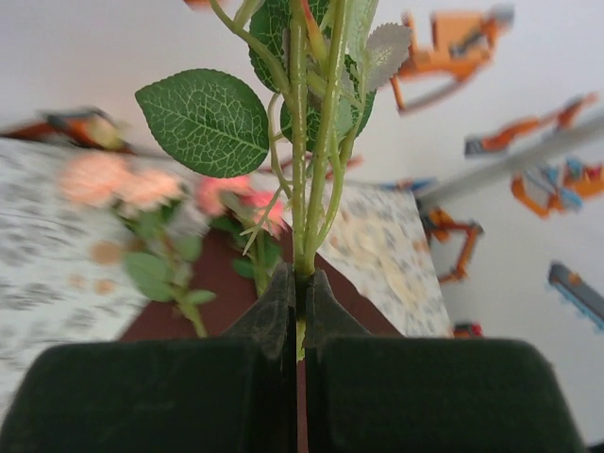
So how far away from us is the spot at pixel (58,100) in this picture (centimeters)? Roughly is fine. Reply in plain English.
38 cm or so.
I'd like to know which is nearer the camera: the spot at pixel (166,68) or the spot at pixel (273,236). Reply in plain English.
The spot at pixel (166,68) is closer to the camera.
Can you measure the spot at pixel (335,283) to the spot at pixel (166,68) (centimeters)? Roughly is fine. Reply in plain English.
Somewhere around 40 cm.
